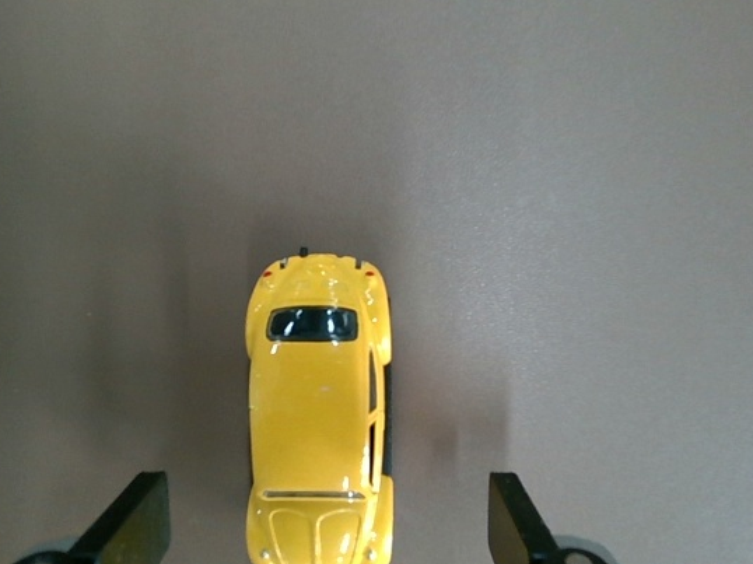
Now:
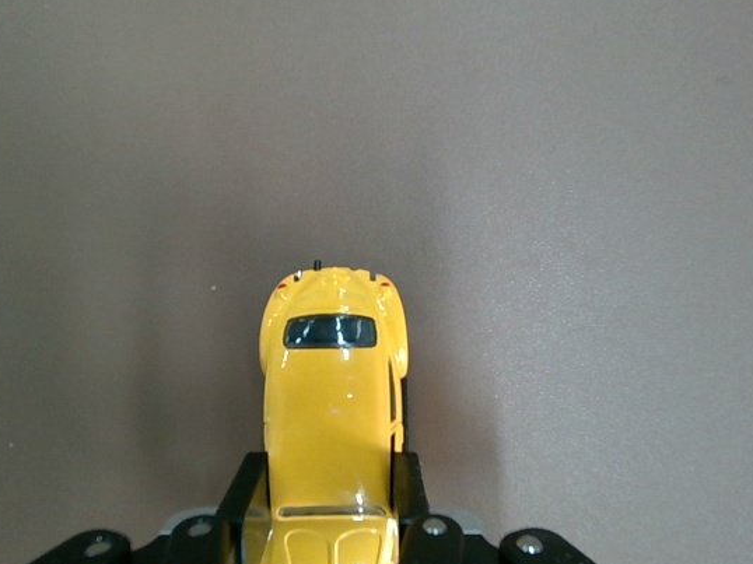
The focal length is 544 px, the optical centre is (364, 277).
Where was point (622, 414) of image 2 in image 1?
[608, 135]
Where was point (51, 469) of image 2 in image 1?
[35, 172]
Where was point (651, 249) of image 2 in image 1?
out of view
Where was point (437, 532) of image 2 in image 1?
on the gripper
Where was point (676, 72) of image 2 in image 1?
out of view
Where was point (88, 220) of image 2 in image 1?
out of view
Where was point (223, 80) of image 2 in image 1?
out of view
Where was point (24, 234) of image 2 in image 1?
out of view
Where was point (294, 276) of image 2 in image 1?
moved
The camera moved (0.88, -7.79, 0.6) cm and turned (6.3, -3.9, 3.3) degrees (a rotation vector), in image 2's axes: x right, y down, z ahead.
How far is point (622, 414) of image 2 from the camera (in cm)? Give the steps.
In image 1: (608, 135)
Lens distortion: small
With the camera's turn undone = (608, 135) rotated by (-6.3, 3.9, -3.3) degrees = (640, 179)
Parallax in y = 179 - 414 = -235 px
Pixels from centre = 179 - 277 = -98 px
Depth = (focal length × move down - pixels from centre × move ahead) / parallax = (544 × (-7.79) - (-98) × 0.6) / (-235) = (-4237.76 - (-58.8)) / (-235) = -4178.96 / (-235) = 17.8 cm
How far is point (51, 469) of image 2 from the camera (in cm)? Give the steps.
In image 1: (35, 172)
Lens distortion: small
With the camera's turn undone = (35, 172) rotated by (-6.3, 3.9, -3.3) degrees = (84, 253)
Parallax in y = 253 - 469 = -216 px
Pixels from centre = 253 - 277 = -24 px
Depth = (focal length × move down - pixels from centre × move ahead) / parallax = (544 × (-7.79) - (-24) × 0.6) / (-216) = (-4237.76 - (-14.4)) / (-216) = -4223.36 / (-216) = 19.6 cm
